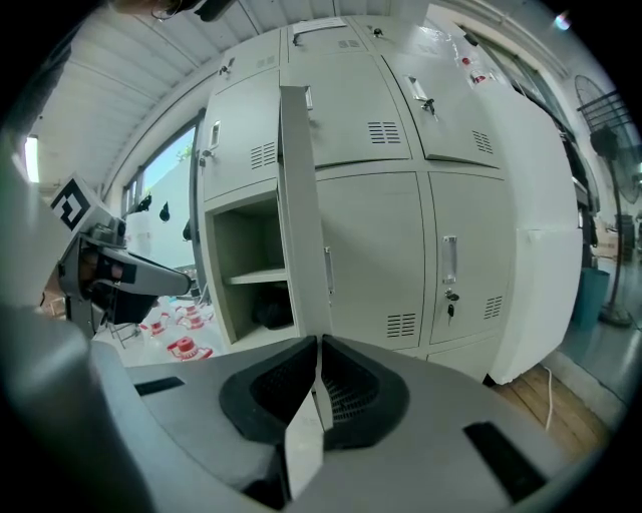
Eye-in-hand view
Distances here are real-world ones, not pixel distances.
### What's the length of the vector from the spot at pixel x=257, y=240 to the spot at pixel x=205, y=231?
Approximately 26cm.

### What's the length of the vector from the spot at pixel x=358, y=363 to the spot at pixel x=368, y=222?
Approximately 28cm.

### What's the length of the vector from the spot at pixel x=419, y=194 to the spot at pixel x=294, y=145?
Approximately 30cm.

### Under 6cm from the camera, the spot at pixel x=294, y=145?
Nope.

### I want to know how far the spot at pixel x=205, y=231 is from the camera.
Approximately 37cm.

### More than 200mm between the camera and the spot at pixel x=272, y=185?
Yep.

